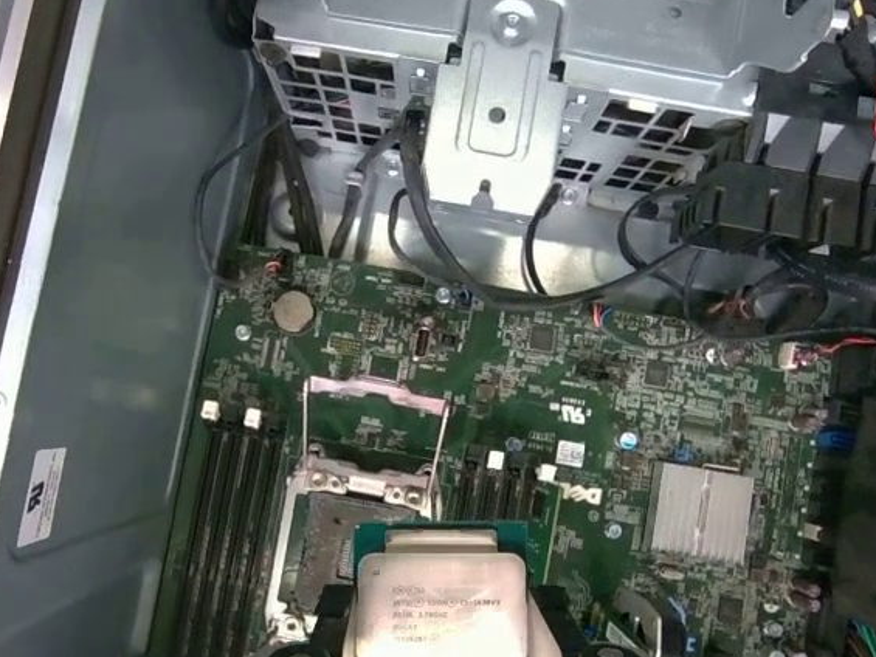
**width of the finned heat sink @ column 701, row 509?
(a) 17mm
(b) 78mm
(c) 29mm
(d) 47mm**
d

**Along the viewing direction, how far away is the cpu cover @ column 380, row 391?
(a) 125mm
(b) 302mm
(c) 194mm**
b

